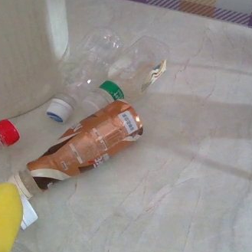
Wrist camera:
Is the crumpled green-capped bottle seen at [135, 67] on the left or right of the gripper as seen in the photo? Left.
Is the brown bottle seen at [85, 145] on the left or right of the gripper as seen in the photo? Left.
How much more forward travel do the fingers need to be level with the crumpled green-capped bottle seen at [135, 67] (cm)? 40.1 centimetres.
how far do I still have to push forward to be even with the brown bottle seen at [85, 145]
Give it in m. 0.210 metres.
